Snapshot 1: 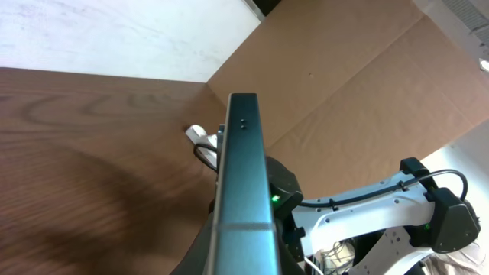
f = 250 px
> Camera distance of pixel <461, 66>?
~80.5 cm
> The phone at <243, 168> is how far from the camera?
~8.3 cm
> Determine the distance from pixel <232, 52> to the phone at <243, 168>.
~105.9 cm
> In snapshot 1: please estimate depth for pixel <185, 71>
~92.2 cm
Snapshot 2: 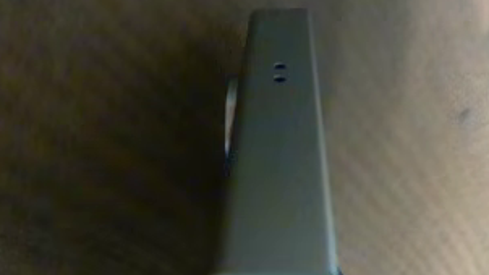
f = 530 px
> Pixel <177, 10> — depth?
~7.2 cm
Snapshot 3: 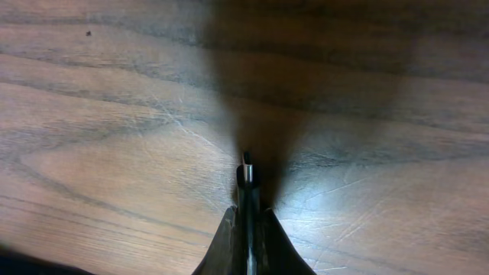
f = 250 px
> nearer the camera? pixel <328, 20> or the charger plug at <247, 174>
pixel <328, 20>
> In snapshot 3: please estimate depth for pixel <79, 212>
~13.2 cm
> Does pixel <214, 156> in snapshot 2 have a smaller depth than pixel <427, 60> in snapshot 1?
yep
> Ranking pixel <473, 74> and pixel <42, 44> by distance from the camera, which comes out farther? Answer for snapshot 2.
pixel <473, 74>
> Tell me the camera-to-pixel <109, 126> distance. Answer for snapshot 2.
~7.5 cm
